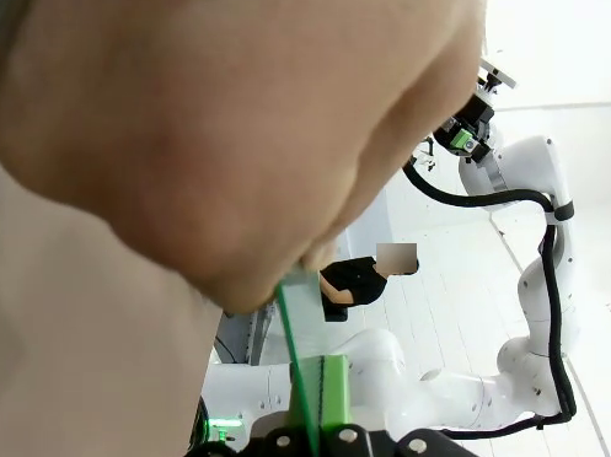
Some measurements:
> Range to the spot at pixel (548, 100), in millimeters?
3930mm
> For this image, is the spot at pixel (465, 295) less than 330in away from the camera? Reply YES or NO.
YES
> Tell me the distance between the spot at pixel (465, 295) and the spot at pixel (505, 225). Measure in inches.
47.6in
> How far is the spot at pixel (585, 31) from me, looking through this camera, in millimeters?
3496mm
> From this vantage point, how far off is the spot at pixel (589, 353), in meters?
3.192m
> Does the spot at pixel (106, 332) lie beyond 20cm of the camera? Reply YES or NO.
YES
